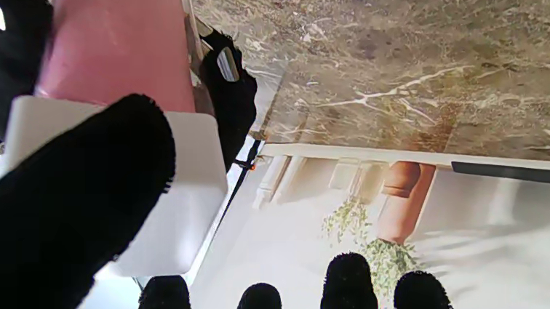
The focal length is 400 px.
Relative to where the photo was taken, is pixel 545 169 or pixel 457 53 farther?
pixel 545 169

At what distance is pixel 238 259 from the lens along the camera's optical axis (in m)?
1.095

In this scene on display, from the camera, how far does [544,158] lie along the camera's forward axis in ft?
1.731

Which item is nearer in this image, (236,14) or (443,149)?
(236,14)

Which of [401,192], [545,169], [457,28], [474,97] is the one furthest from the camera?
[401,192]

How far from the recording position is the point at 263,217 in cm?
108.2

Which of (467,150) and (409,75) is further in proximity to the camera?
(467,150)

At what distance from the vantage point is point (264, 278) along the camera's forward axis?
0.977 m

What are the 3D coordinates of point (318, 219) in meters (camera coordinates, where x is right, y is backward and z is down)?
(0.096, -0.921, 0.150)

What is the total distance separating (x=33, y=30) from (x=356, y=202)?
78.2 cm

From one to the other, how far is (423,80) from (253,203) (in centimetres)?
76.0

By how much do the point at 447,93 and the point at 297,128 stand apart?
1.223ft

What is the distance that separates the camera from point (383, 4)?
13.84 inches

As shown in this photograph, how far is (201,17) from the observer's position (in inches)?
19.46

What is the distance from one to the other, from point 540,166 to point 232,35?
0.428 meters

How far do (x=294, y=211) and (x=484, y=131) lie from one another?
548 mm

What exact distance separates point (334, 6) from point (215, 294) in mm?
929

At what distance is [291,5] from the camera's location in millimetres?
399

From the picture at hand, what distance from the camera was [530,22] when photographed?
12.38 inches

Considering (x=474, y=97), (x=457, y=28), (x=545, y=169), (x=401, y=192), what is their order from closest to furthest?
(x=457, y=28)
(x=474, y=97)
(x=545, y=169)
(x=401, y=192)

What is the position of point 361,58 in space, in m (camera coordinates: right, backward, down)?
(0.091, -0.450, -0.102)

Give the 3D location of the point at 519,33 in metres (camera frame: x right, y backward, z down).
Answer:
(0.184, -0.332, -0.091)

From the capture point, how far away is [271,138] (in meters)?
0.967
